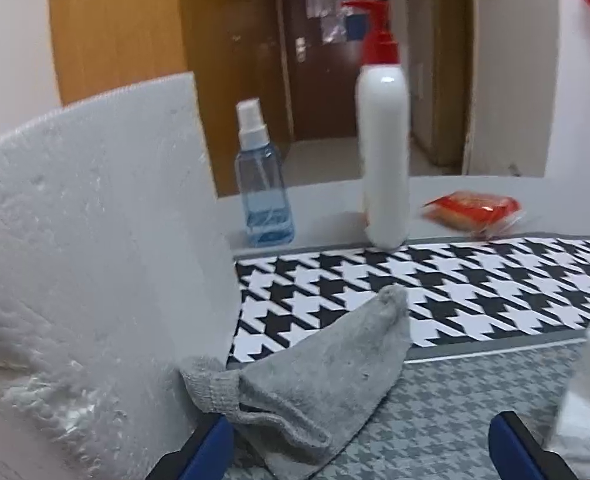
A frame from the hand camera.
Camera-to-spot at (128,237) range? [metres]

0.123

Is the distance from the camera to the spot at (579,132) smaller than the distance from the camera to the grey sock seen at (322,375)? True or false?

false

how far between the grey sock seen at (322,375) and the spot at (492,210)
[metres]

0.214

Compute the depth of the spot at (457,155) in camera coordinates. [metres]

2.547

Given the spot at (526,257) and the spot at (513,86), return the one closer to the camera.

spot at (526,257)

Which has the larger distance to the camera, the spot at (231,474) or the spot at (492,210)?

spot at (492,210)

